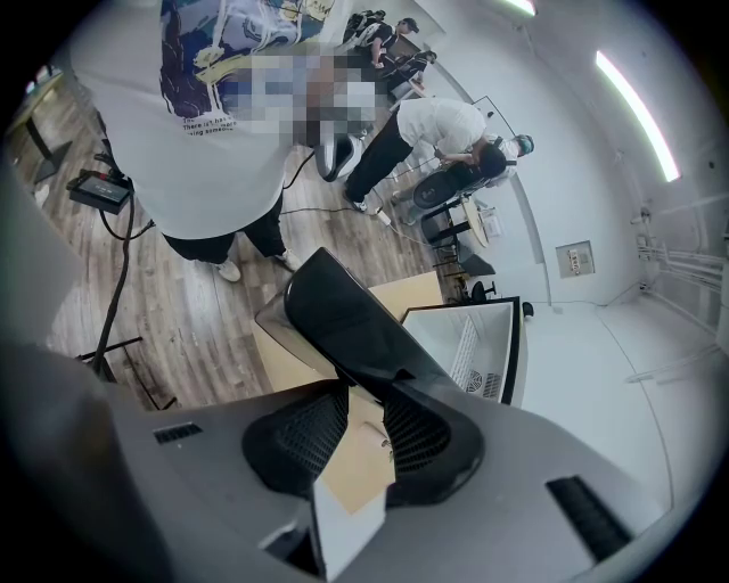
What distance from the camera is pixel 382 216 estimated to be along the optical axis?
1.873 m

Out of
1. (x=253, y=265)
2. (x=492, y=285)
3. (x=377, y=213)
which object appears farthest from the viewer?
(x=492, y=285)

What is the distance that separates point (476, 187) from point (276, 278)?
2.018 meters

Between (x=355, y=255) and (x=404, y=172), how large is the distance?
73.83 inches

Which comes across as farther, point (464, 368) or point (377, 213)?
point (377, 213)

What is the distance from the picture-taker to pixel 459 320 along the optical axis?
1.960ft

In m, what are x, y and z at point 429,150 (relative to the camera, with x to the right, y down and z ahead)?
(1.199, -2.687, 2.626)

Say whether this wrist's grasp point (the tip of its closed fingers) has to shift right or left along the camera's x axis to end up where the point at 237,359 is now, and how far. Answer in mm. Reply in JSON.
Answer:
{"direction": "left", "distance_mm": 842}

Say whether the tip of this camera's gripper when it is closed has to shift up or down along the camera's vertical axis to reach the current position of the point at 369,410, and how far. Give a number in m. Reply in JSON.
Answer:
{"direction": "down", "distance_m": 0.427}

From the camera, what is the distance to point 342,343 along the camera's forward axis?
9.1 centimetres

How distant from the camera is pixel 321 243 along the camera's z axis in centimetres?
141.0

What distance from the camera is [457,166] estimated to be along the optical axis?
52.06 inches

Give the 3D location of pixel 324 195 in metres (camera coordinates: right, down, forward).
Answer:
(-0.402, -0.915, 1.476)

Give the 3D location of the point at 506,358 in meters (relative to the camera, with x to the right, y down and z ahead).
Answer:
(0.342, 0.161, 0.340)

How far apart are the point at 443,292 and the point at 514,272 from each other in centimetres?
125.2

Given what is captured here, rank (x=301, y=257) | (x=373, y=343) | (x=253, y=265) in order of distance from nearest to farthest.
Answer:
(x=373, y=343)
(x=253, y=265)
(x=301, y=257)

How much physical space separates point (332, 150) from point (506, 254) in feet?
10.304

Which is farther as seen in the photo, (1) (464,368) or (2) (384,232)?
(2) (384,232)

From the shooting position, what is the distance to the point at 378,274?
1.753 metres

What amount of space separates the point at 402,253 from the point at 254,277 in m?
1.593

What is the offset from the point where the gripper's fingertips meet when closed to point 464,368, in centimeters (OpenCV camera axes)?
(33.9, 20.7, 41.0)

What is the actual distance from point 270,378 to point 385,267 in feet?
5.114

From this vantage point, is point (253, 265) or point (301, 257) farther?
point (301, 257)

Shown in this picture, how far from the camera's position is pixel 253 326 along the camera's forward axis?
43.6 cm

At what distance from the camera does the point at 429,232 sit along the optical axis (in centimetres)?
248.6

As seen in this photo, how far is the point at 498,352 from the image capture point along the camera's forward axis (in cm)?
51.8

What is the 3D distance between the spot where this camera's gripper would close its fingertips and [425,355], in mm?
48
